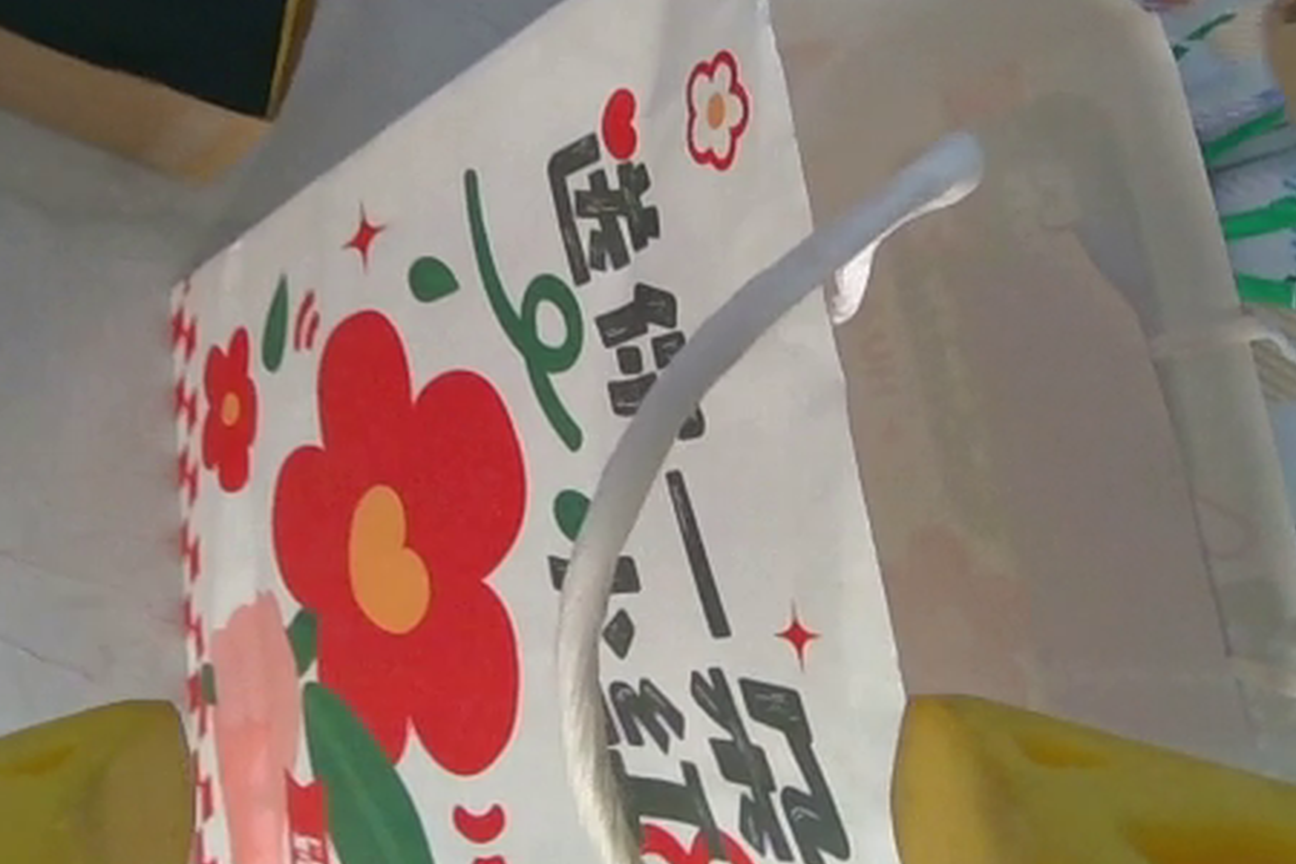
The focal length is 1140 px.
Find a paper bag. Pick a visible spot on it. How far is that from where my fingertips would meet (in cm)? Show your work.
Where the fingertips would meet: at (540, 757), depth: about 9.3 cm
Paper bag: at (416, 361), depth: about 23.3 cm
Forward = object depth - fingertip depth = 23.3 - 9.3 = 14.0 cm
Right of the fingertips: about -2.4 cm
Down from the fingertips: about -2.9 cm
Straight-line distance = sqrt(forward^2 + right^2 + down^2) = sqrt(14.0^2 + (-2.4)^2 + (-2.9)^2) = 14.5 cm
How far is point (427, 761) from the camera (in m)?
0.230
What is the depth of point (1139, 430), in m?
0.244
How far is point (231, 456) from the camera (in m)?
0.319
